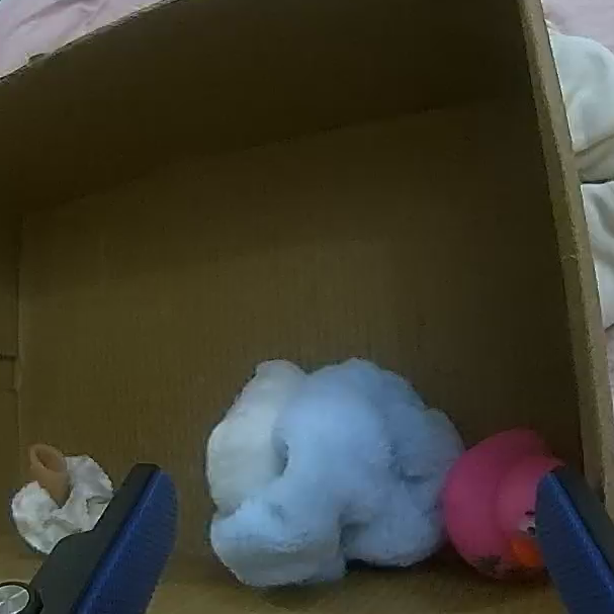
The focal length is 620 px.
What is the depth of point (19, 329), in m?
0.30
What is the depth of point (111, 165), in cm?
26.6
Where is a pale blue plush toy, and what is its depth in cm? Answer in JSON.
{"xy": [328, 465], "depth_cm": 17.2}
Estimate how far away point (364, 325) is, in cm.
23.6
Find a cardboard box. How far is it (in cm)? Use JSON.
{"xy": [317, 155], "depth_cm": 25.4}
